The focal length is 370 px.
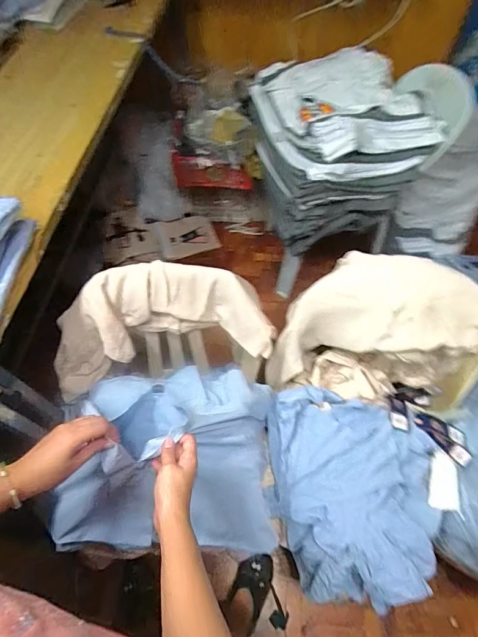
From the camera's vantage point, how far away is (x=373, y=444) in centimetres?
80.7

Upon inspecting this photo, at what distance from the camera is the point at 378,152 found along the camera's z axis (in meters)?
1.104

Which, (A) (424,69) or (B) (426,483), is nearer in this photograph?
(B) (426,483)

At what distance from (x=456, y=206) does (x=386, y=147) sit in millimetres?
594

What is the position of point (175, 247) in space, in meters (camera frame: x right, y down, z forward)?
(-0.319, -0.359, 1.880)

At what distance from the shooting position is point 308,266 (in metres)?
1.624

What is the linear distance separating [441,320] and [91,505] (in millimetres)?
711

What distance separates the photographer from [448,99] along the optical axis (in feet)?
3.769

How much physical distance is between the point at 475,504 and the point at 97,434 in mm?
824

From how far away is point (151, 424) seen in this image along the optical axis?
2.378 ft

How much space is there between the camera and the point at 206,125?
1.341 meters

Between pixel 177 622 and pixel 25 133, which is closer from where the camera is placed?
pixel 177 622

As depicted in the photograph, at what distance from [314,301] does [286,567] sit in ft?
2.971

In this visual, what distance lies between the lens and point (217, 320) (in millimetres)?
834

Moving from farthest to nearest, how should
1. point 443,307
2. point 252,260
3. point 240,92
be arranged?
point 252,260 → point 240,92 → point 443,307

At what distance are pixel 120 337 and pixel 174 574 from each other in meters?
0.505

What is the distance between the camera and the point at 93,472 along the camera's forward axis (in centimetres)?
60.9

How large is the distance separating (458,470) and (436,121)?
3.205ft

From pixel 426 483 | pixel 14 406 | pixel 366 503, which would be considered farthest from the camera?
pixel 426 483

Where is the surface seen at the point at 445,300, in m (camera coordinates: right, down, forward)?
(0.384, -0.033, 0.692)

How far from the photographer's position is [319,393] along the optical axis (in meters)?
0.836

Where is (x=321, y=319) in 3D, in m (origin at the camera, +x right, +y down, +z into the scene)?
(0.169, 0.002, 0.768)

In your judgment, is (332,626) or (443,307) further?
(332,626)
